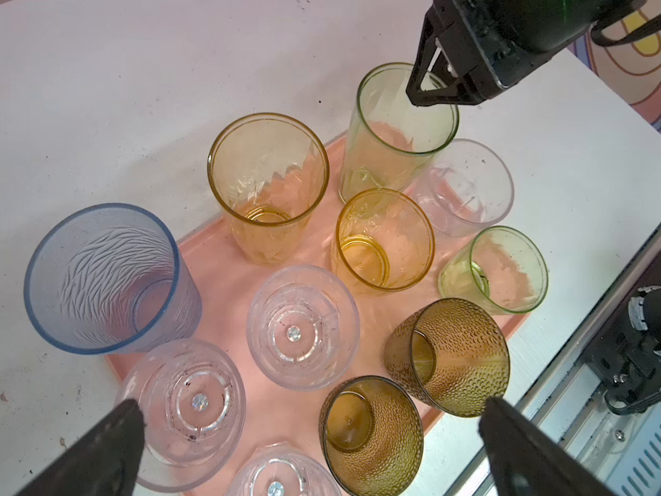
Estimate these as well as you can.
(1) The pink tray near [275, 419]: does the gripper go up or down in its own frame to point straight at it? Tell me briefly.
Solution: It's down in the gripper's frame.
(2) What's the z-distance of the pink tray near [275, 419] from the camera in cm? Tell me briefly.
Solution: 30.6 cm or so.
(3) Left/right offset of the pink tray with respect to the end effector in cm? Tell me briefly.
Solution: 3.1 cm left to line up with the pink tray.
